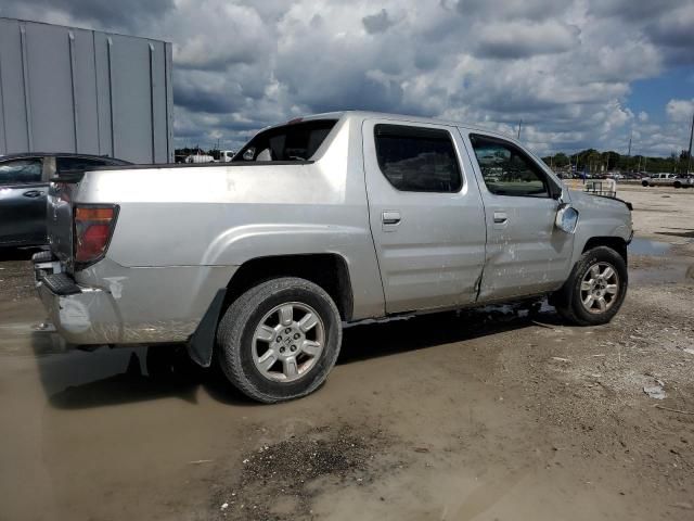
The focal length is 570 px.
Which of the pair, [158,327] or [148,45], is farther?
[148,45]

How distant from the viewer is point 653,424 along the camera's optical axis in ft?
11.3

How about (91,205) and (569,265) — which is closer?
(91,205)

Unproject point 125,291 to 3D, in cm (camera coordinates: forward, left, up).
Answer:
(307, 120, -17)

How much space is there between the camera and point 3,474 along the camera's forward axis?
2.78 metres

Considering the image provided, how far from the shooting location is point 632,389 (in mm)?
3986

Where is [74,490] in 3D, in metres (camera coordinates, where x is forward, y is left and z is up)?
(2.67, 1.28, -1.08)

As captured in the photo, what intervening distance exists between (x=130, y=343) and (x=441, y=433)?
1855 millimetres

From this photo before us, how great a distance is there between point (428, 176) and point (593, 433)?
2.03m

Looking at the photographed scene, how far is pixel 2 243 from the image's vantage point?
25.9 feet

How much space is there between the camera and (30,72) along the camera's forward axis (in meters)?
10.1

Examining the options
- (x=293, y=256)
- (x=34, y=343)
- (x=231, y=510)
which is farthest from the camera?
(x=34, y=343)

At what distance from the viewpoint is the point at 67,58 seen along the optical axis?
34.0 feet

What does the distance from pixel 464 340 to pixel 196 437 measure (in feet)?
9.03

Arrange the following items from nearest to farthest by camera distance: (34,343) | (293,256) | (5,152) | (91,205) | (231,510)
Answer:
(231,510) < (91,205) < (293,256) < (34,343) < (5,152)

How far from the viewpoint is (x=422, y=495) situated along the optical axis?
269 cm

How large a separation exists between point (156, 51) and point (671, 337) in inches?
404

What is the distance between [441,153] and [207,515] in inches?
117

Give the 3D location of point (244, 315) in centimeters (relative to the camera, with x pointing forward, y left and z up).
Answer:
(337, 61, -33)

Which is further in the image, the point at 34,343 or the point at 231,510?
the point at 34,343

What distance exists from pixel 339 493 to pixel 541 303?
15.2 ft

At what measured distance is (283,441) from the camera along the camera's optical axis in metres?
3.17

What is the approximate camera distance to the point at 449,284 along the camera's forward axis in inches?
169
